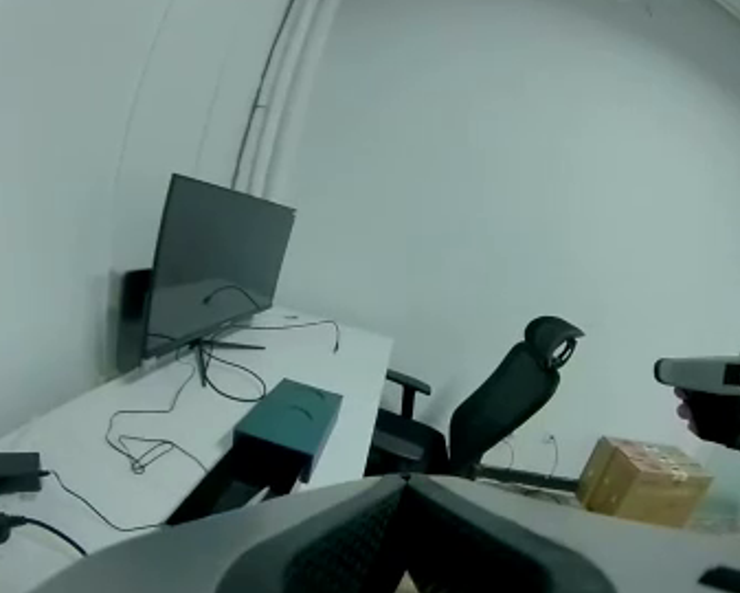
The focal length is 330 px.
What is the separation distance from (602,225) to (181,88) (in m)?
1.785

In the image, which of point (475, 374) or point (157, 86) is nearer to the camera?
point (157, 86)

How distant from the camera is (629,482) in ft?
4.210

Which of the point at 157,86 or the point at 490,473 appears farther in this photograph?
the point at 490,473

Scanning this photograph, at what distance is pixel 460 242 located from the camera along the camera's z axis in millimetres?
1507

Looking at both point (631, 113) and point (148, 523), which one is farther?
point (631, 113)

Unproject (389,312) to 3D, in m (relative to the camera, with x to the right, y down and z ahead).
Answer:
(0.093, 0.078, 1.584)

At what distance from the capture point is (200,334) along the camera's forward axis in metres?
0.773

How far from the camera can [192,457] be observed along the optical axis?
49.9cm

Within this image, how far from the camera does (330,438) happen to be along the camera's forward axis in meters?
0.663

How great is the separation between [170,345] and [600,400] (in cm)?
198.3

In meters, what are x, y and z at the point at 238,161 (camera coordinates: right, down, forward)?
(-0.477, -0.488, 1.134)

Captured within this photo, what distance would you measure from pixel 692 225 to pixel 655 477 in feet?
4.625

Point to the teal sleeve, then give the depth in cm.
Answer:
[288,414], 60.9 cm

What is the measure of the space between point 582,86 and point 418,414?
1.897 meters

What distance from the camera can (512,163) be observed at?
143.2cm

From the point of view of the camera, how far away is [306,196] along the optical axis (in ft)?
5.051

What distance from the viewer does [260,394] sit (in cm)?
77.0
